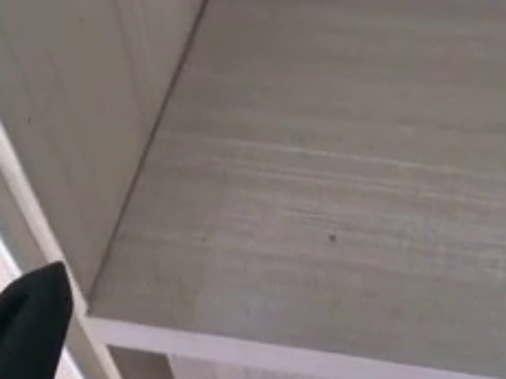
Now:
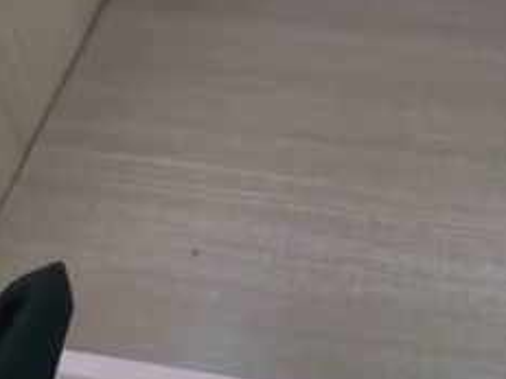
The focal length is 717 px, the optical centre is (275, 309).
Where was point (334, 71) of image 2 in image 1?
[450, 59]
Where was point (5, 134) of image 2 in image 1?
[136, 121]
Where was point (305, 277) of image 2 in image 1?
[445, 263]
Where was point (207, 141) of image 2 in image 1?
[330, 128]
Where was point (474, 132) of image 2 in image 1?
out of view
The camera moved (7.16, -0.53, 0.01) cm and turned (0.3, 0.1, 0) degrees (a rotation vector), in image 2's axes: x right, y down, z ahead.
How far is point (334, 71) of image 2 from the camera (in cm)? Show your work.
Same point in image 1: (450, 59)
Lens distortion: small
Corrected for the turn = (450, 59) rotated by (-0.3, -0.1, 0) degrees = (448, 63)
Parallax in x = 448 − 334 = 114 px
Pixels from centre = 448 − 275 = 173 px
Depth = (focal length × move right − pixels from centre × move ahead) ÷ parallax = (717 × 7.16 − 173 × 0.01) ÷ 114 = (5133.72 − 1.73) ÷ 114 = 5131.99 ÷ 114 = 45.0 cm
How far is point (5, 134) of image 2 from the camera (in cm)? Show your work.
Same point in image 1: (136, 121)
Lens distortion: small
Corrected for the turn = (136, 121) rotated by (-0.3, -0.1, 0) degrees = (135, 125)
Parallax in x = 135 − 5 = 130 px
Pixels from centre = 135 − 275 = -140 px
Depth = (focal length × move right − pixels from centre × move ahead) ÷ parallax = (717 × 7.16 − (-140) × 0.01) ÷ 130 = (5133.72 − (-1.4)) ÷ 130 = 5135.12 ÷ 130 = 39.5 cm
